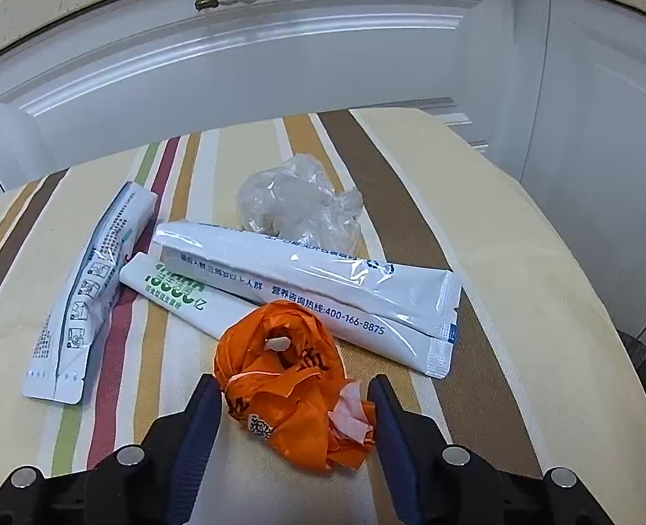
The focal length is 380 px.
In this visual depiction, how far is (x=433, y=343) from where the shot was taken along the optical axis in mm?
135

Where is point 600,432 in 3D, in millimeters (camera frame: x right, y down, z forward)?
(112, 64, 107)

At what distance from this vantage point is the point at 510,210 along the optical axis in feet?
0.686

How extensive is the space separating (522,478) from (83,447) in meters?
0.154

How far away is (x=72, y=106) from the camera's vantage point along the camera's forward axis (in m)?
0.355

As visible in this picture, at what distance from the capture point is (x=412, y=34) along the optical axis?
438 mm

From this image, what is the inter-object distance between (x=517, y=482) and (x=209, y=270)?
134 mm

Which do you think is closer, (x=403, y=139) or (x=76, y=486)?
(x=76, y=486)

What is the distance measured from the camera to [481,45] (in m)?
0.474

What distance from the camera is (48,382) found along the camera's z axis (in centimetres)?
12.7

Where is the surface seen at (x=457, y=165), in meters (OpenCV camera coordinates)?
(0.095, -0.069, 0.248)

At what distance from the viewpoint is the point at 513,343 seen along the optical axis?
0.142 meters

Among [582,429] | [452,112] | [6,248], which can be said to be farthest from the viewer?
[452,112]

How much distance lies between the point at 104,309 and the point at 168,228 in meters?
0.056

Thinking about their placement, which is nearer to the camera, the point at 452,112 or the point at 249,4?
the point at 249,4

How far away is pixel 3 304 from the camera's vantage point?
0.179 metres

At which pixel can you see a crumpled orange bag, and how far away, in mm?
(289, 385), 103 mm

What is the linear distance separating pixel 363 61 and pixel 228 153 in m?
0.279
